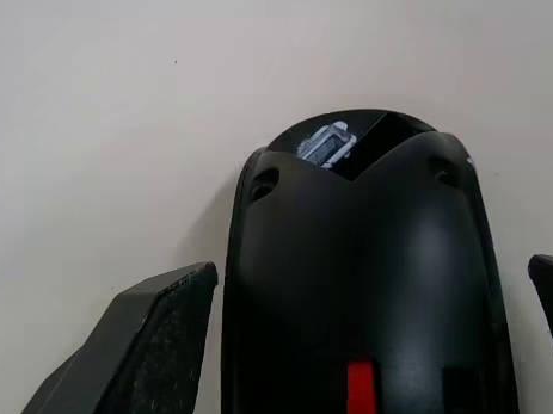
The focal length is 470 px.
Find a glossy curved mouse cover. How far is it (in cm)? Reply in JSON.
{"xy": [370, 401], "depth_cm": 7.9}
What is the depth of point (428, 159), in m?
0.107
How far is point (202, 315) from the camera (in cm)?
9.4
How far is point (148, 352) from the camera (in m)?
0.065
